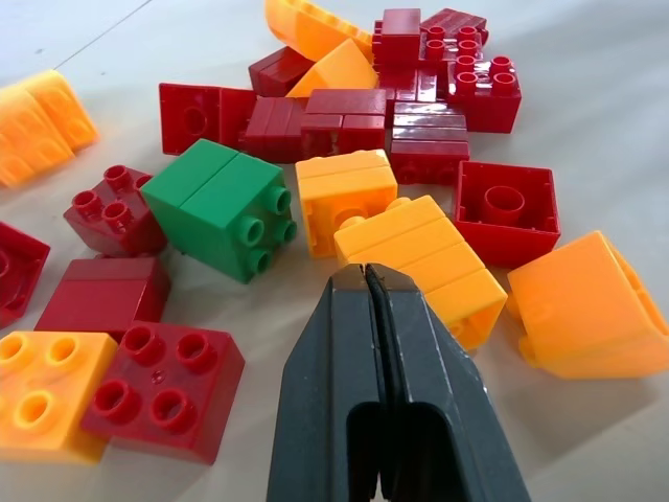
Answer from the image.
6 cm — is point x=211, y=246 closer than that to the camera? Return JSON.
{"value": false}

How far apart, point to point, are point x=22, y=319 and point x=211, y=246, in cm? Return JSON.
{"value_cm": 7.6}

depth from camera for point x=372, y=142
Report lengths in cm. Return JSON.
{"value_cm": 15.8}

closer to camera: point x=22, y=319 or point x=420, y=252? Return JSON.
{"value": "point x=420, y=252"}

